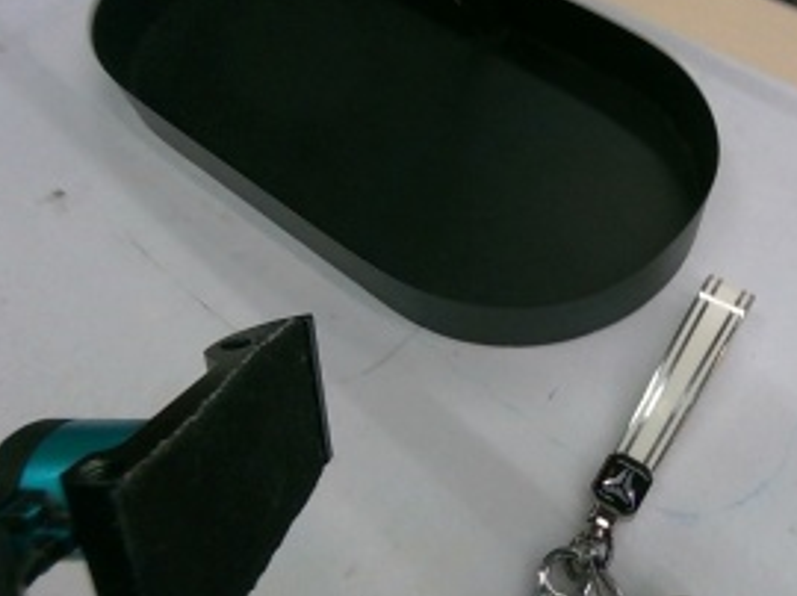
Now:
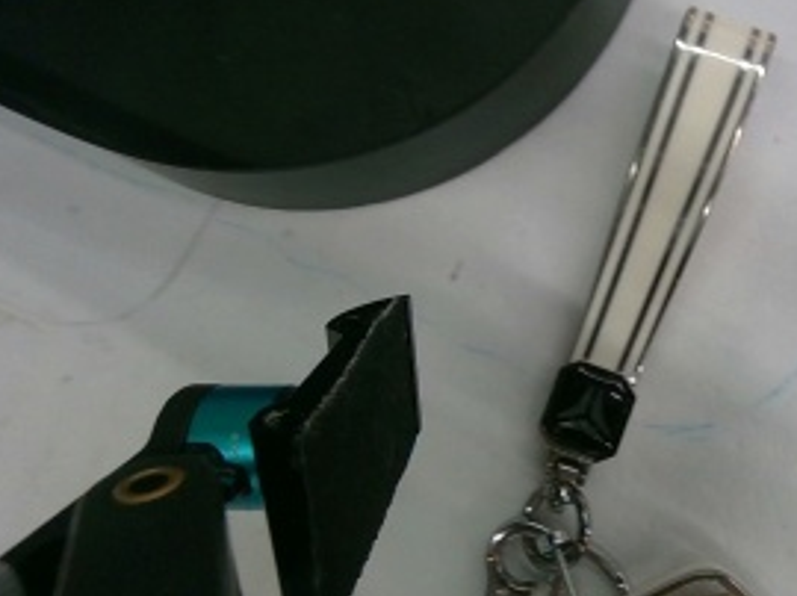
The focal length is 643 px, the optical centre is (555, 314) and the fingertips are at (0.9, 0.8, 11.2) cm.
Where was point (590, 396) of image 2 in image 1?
[625, 473]
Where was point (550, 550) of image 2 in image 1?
[582, 566]
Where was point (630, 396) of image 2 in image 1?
[649, 480]
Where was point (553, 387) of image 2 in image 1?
[601, 468]
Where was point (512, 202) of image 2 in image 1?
[593, 362]
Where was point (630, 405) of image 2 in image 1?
[648, 485]
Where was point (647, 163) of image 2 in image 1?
[674, 351]
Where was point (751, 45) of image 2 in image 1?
[739, 298]
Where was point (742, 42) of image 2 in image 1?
[735, 296]
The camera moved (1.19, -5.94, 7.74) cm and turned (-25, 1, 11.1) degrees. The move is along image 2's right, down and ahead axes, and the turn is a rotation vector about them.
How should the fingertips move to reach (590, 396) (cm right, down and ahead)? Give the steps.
Match in image 1: (625, 473)
Lens distortion: small
Corrected for the turn = (625, 473) rotated by (25, -1, -11.1) degrees = (615, 174)
Disparity in y = 174 - 396 = -222 px
Pixels from centre = 174 - 314 = -140 px
Depth = (focal length * move down - pixels from centre * move ahead) / disparity = (643 * (-5.94) - (-140) * 7.74) / (-222) = (-3819.42 - (-1083.6)) / (-222) = -2735.82 / (-222) = 12.3 cm
Right of the camera = (x - centre x) * depth / focal length = (590 - 555) * 12.3 / 643 = 0.7 cm
Down from the camera = (y - centre y) * depth / focal length = (396 - 314) * 12.3 / 643 = 1.6 cm
Offset = (right, down, depth) - fingertips = (0.7, 1.6, 12.3) - (0.9, 0.8, 11.2) = (-0.2, 0.8, 1.1) cm
Between the fingers? maybe
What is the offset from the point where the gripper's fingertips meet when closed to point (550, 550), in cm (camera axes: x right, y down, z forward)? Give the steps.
Match in image 1: (582, 566)
Lens distortion: small
Corrected for the turn = (582, 566) rotated by (25, -1, -11.1) degrees = (588, 267)
Disparity in y = 267 - 550 = -283 px
Pixels from centre = 267 - 314 = -47 px
Depth = (focal length * move down - pixels from centre * move ahead) / disparity = (643 * (-5.94) - (-47) * 7.74) / (-283) = (-3819.42 - (-363.78)) / (-283) = -3455.64 / (-283) = 12.2 cm
Right of the camera = (x - centre x) * depth / focal length = (550 - 555) * 12.2 / 643 = -0.1 cm
Down from the camera = (y - centre y) * depth / focal length = (550 - 314) * 12.2 / 643 = 4.5 cm
Offset = (right, down, depth) - fingertips = (-0.1, 4.5, 12.2) - (0.9, 0.8, 11.2) = (-1.0, 3.7, 1.0) cm
Between the fingers? no
